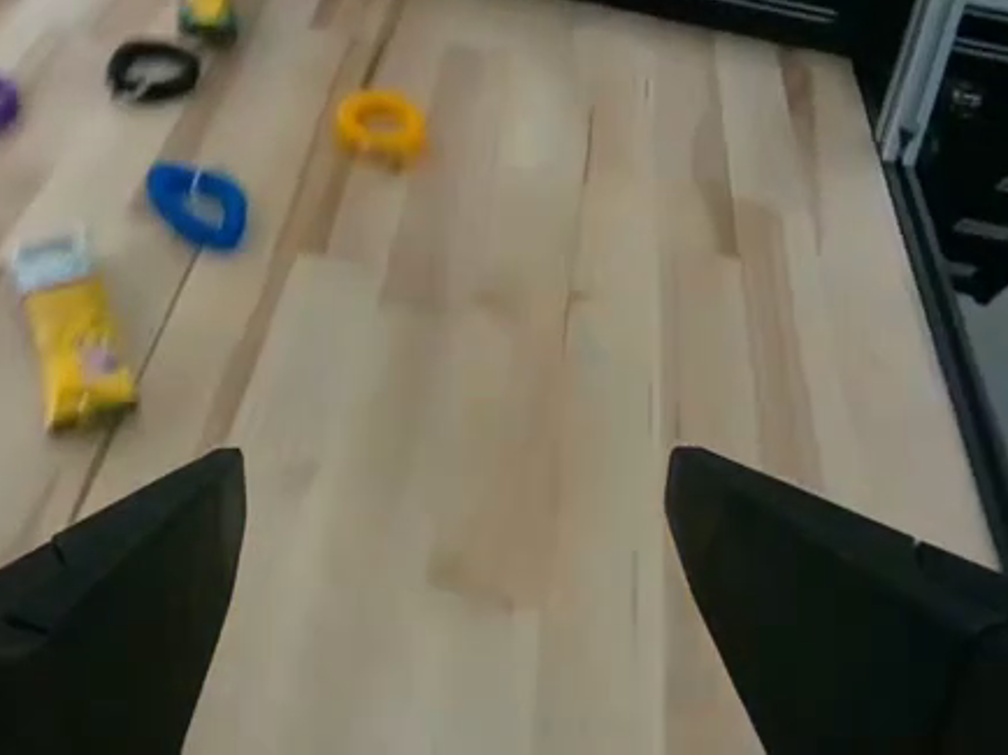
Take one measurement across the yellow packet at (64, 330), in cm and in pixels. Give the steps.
Actual size ≈ 3.1 cm
Opposite edges: (32, 338), (111, 320)
Size in the image = sqrt((111 - 32)^2 + (338 - 320)^2) = 81 px
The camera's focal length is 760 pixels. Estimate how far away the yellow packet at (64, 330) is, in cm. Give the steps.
Distance = focal length * actual size / size in the image = 760 * 3.1 / 81 = 29.1 cm
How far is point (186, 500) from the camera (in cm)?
8.5
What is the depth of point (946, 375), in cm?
35.8
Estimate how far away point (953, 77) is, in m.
0.509
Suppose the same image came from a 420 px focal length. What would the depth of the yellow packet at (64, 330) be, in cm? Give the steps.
Distance = focal length * actual size / size in the image = 420 * 3.1 / 81 = 16.1 cm
